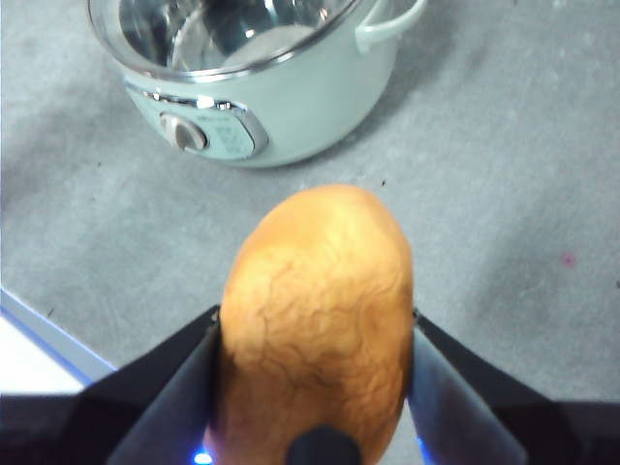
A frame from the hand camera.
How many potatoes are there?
Just one
How far away does the potato at (315, 321) sit from the point where this was shot in centimetres? Reply in plain English.
I'd estimate 9.4 centimetres.
Work out how far the surface at (349, 107) is from the camera's viewpoint. Report lengths in centimetres. Reply in plain English.
I'd estimate 36.8 centimetres.
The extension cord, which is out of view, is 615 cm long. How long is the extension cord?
The extension cord is 615 cm long.
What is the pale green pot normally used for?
Cooking food
How far is the surface at (181, 164) from me, looking through this camera in centimetres? Reply in plain English.
Maybe 44.3 centimetres.
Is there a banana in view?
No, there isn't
